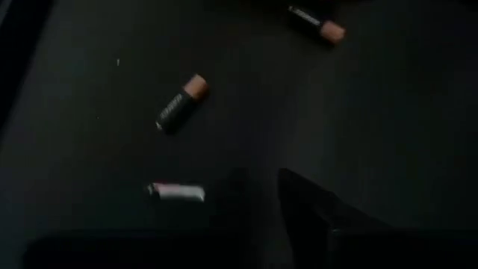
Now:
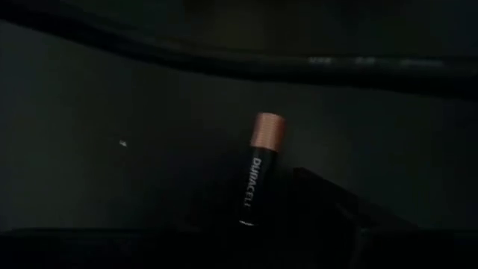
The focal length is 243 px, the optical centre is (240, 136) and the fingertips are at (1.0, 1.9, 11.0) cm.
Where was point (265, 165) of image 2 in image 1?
[183, 102]
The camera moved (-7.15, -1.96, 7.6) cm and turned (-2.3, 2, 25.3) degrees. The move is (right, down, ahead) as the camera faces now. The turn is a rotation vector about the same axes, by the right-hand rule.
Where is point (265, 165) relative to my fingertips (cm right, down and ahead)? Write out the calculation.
Match in image 1: (183, 102)
Lens distortion: small
Without the rotation = (183, 102) rotated by (2.3, -2, -25.3) degrees = (163, 122)
Parallax in x = 163 - 265 = -102 px
Pixels from centre = 163 - 240 = -77 px
Depth = (focal length * move right - pixels from centre * move ahead) / parallax = (243 * (-7.15) - (-77) * 7.6) / (-102) = (-1737.45 - (-585.2)) / (-102) = -1152.25 / (-102) = 11.3 cm
Right of the camera = (x - centre x) * depth / focal length = (265 - 240) * 11.3 / 243 = 1.2 cm
Down from the camera = (y - centre y) * depth / focal length = (165 - 136) * 11.3 / 243 = 1.3 cm
Offset = (right, down, depth) - fingertips = (1.2, 1.3, 11.3) - (1.0, 1.9, 11.0) = (0.2, -0.6, 0.3) cm
Between the fingers? maybe
